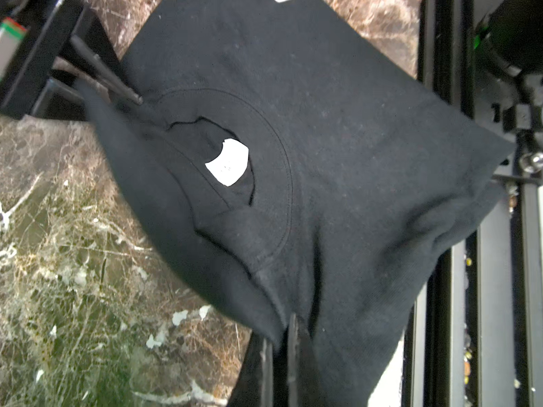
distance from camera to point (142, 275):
0.183 metres
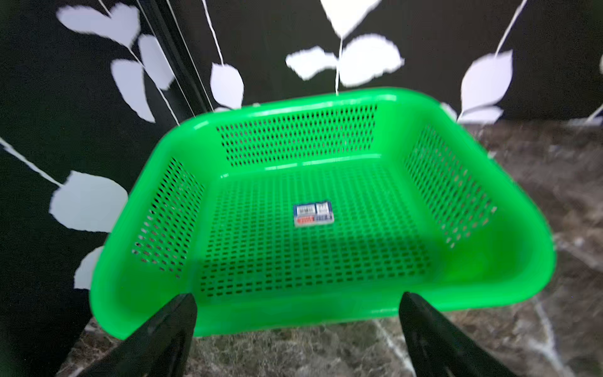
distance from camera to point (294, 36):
0.343 metres
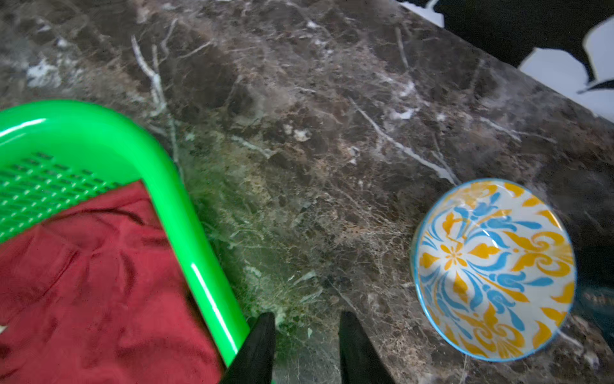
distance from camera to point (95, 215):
0.187 metres
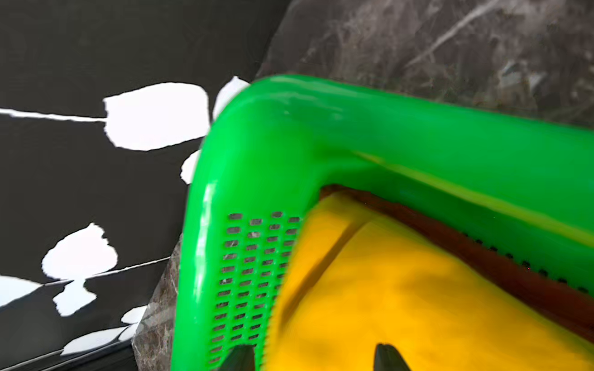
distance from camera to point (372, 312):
0.159 metres
